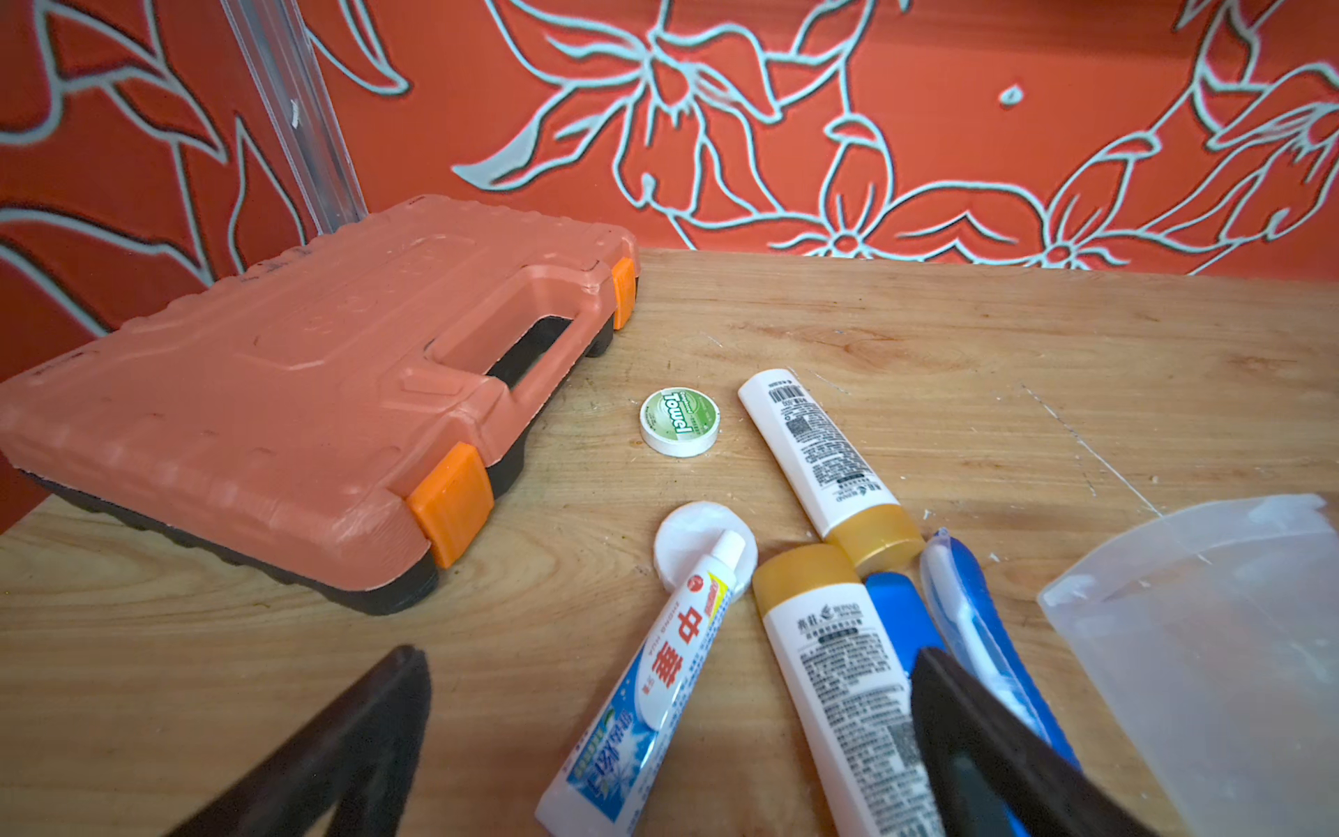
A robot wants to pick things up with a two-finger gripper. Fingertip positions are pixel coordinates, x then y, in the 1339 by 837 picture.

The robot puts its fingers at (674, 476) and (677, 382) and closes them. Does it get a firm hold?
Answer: Yes

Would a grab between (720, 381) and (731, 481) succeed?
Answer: No

